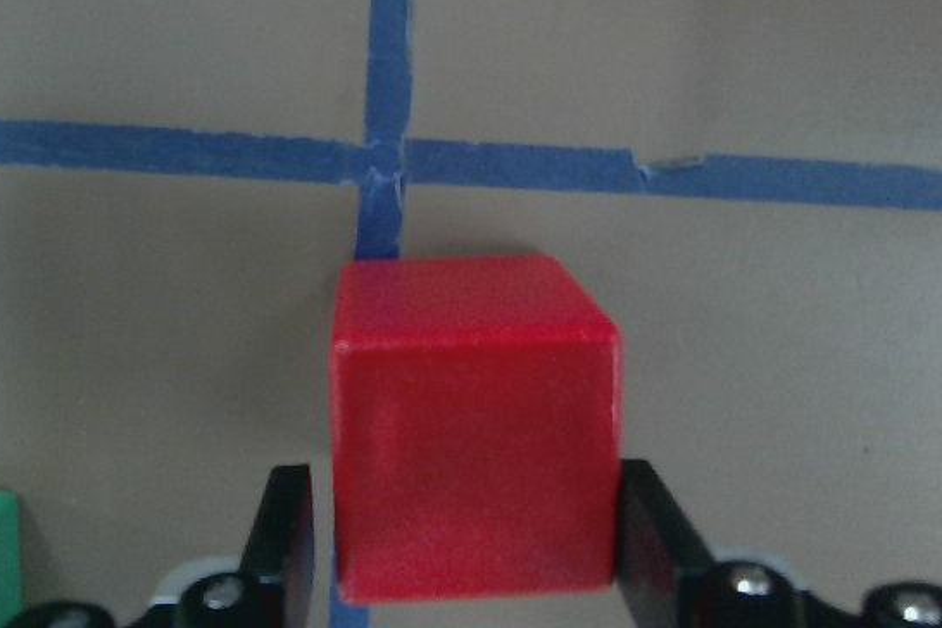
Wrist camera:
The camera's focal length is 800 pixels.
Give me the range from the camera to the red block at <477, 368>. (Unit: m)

approx. 0.133 meters

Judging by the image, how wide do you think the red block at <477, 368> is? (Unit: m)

approx. 0.049 meters

